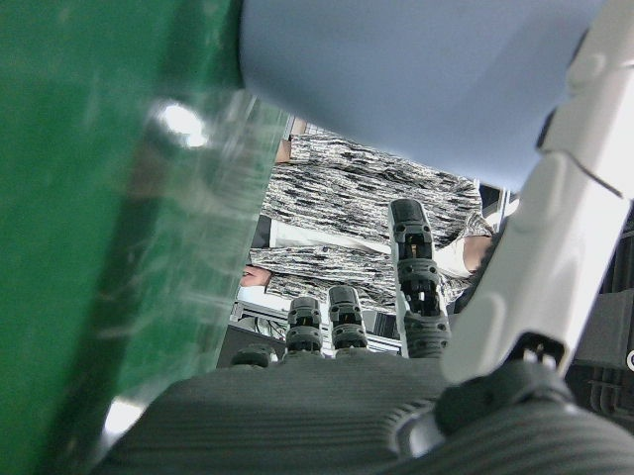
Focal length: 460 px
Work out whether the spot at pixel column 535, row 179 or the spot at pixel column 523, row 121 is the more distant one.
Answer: spot at pixel column 523, row 121
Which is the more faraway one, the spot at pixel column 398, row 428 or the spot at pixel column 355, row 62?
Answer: spot at pixel column 355, row 62
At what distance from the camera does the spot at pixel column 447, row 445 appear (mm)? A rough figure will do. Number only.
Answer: 75
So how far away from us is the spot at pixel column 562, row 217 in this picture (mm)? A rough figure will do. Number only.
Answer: 80
